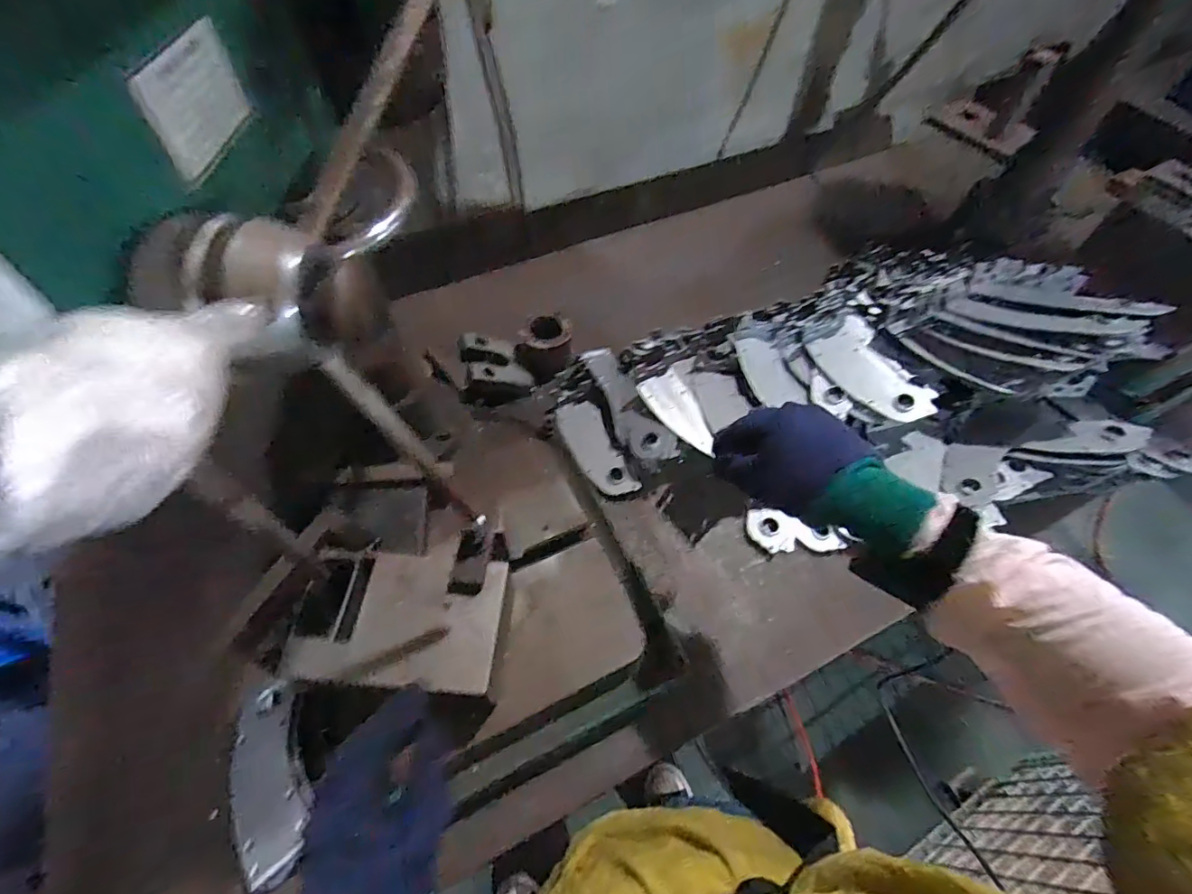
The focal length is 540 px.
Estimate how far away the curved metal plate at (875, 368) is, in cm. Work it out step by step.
Opposite edges: (833, 326), (925, 417)
Real size ~ 17.2 cm
Size in pixels = sqrt((925 - 833)**2 + (417 - 326)**2) = 129 px
Distance from the camera = focal length * real size / size in pixels = 540 * 17.2 / 129 = 72.0 cm
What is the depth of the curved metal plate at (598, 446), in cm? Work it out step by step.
Opposite edges: (568, 404), (622, 498)
Real size ~ 15.4 cm
Size in pixels = sqrt((622 - 568)**2 + (498 - 404)**2) = 108 px
Distance from the camera = focal length * real size / size in pixels = 540 * 15.4 / 108 = 77.0 cm
